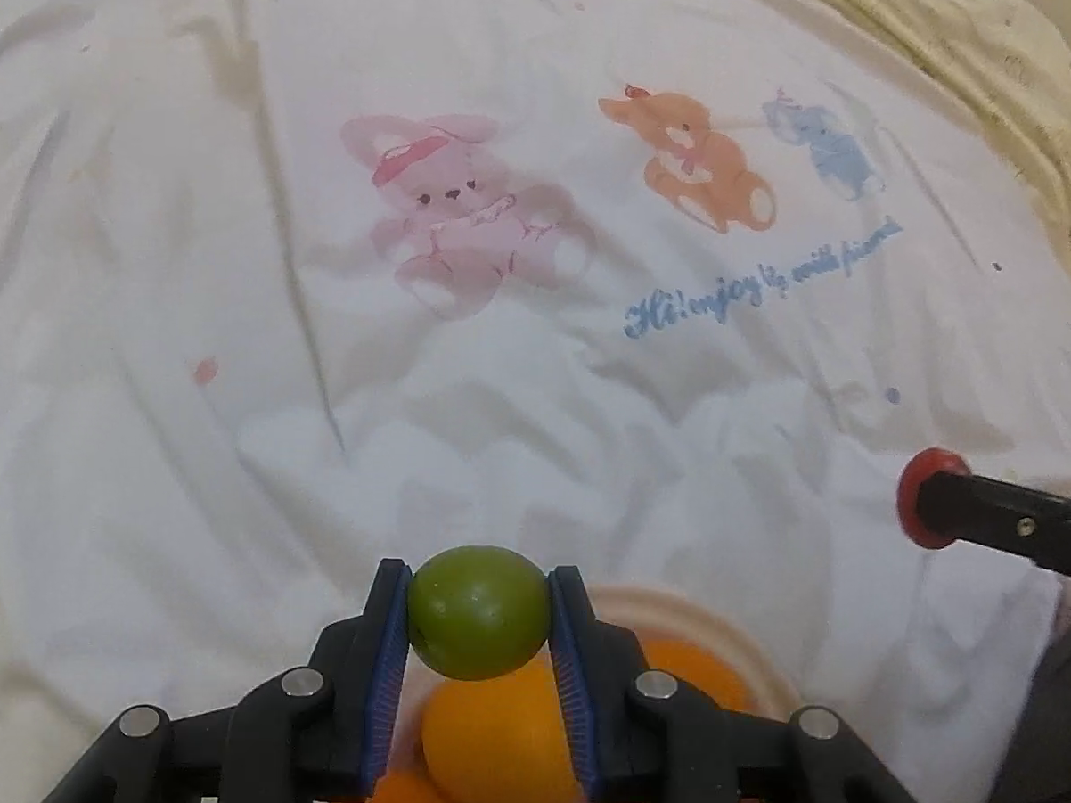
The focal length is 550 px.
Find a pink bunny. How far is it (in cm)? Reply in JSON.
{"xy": [456, 217], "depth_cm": 27.6}
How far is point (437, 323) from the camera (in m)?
0.25
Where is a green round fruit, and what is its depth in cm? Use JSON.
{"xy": [478, 625], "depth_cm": 10.5}
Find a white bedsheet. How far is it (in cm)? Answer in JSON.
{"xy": [207, 271], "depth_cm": 23.3}
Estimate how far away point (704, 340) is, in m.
0.27
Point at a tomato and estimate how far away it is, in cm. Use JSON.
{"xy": [910, 499], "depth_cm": 13.3}
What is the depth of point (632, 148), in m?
0.30
